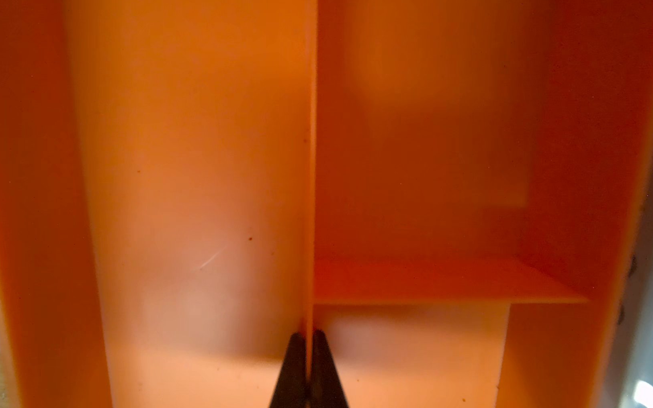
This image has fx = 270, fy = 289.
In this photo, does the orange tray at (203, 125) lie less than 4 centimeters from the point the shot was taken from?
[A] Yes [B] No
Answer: [B]
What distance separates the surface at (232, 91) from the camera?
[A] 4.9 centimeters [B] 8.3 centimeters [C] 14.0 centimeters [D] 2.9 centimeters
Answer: [B]
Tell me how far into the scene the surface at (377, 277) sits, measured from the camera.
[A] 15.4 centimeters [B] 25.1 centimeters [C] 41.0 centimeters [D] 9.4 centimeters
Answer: [D]
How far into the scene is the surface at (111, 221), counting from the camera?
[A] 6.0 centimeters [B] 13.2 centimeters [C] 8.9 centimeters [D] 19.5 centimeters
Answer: [C]
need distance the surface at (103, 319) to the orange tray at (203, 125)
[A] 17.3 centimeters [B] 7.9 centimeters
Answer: [B]
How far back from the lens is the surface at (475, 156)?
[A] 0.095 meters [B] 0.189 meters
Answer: [A]
